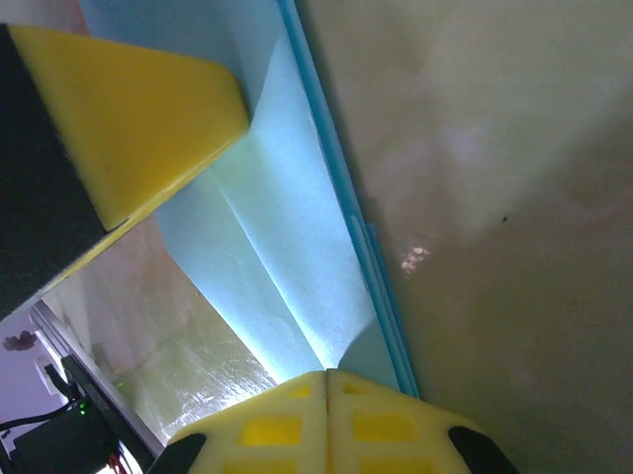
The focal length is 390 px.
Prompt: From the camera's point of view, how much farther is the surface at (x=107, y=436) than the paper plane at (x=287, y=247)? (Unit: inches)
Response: 9.3in.

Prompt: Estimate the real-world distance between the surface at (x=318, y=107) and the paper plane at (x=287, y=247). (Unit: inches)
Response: 1.4in.

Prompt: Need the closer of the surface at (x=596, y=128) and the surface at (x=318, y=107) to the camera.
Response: The surface at (x=596, y=128).

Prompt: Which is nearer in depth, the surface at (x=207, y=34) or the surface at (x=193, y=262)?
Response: The surface at (x=207, y=34).

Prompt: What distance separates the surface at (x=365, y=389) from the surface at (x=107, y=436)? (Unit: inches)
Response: 13.7in.

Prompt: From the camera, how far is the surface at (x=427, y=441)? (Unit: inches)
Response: 2.4in.

